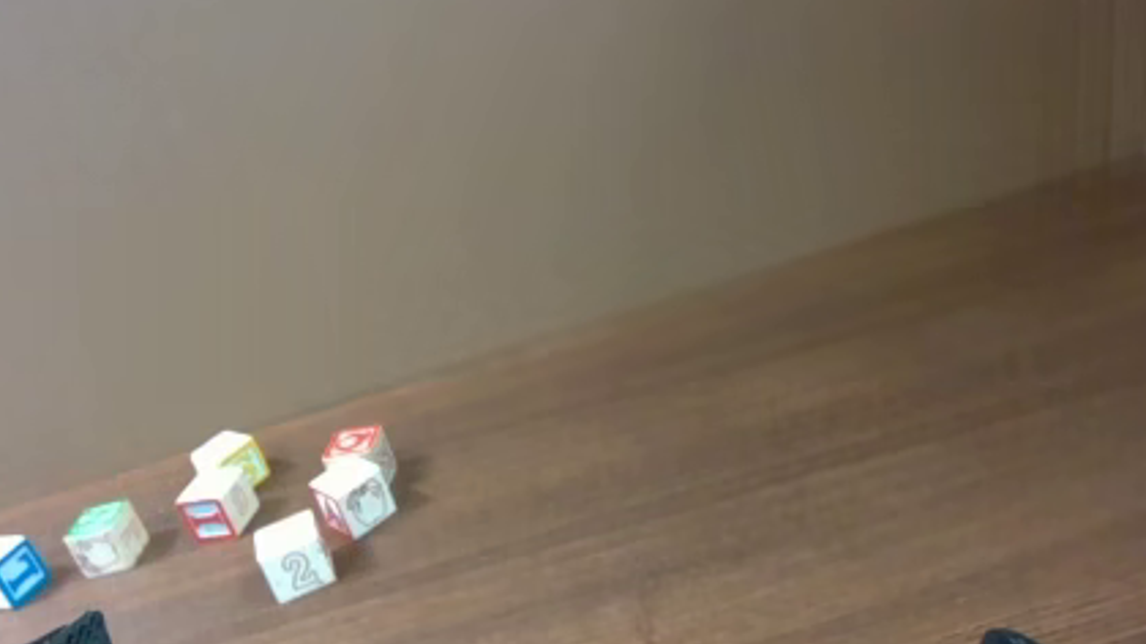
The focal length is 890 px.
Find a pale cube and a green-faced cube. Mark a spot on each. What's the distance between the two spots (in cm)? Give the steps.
Pale cube: pixel (290, 549), depth ≈ 43.2 cm
Green-faced cube: pixel (107, 536), depth ≈ 49.7 cm
Offset in the image plane ≈ 12.3 cm
Depth offset = 49.7 - 43.2 = 6.5 cm
Distance = √(offset in the image plane² + depth offset²) = √(12.3² + 6.5²) = 13.9 cm
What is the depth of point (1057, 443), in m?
0.400
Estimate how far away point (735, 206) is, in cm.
63.2
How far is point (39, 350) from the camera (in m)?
0.588
